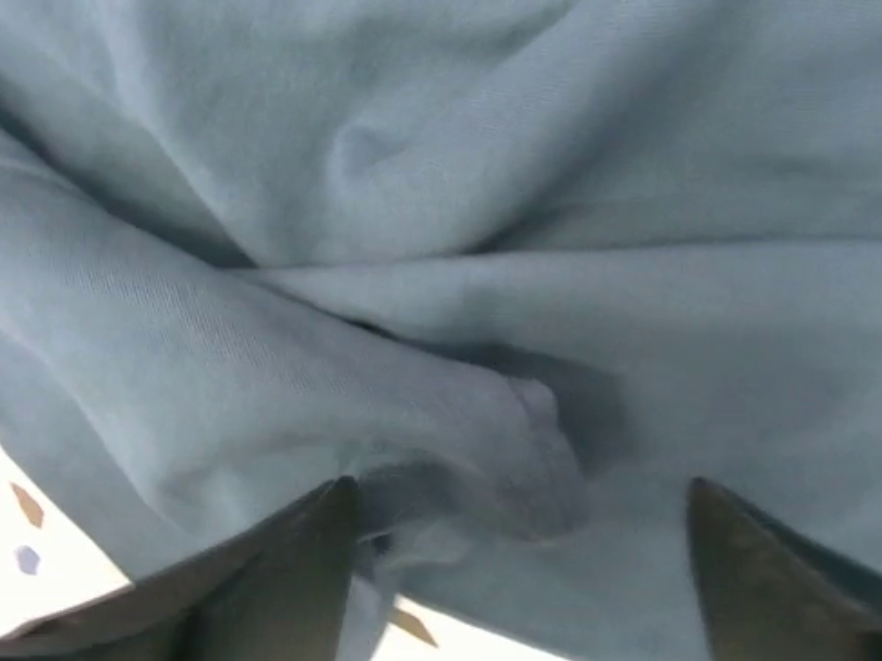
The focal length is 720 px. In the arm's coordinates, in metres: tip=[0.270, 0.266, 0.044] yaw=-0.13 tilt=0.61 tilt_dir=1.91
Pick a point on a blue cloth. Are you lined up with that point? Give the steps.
Blue cloth: pixel (497, 459)
Going straight down, the gripper lands at: (530, 484)
Offset right in the image ≈ -0.006 m
Offset up in the image ≈ 0.007 m
Image right, in the arm's axes = (cos(yaw), sin(yaw)) = (cos(-0.13), sin(-0.13)) = (0.992, -0.130)
Image up, in the arm's axes = (-sin(yaw), cos(yaw)) = (0.130, 0.992)
Move = offset right * image right + offset up * image up = -0.006 * (0.992, -0.130) + 0.007 * (0.130, 0.992) = (-0.005, 0.008) m
Goal = tip + move = (0.270, 0.266) + (-0.005, 0.008) = (0.265, 0.274) m
Length of the move = sqrt((-0.005)^2 + 0.008^2) = 0.009 m
Lined up (within 0.02 m)? 0.009 < 0.02, so yes
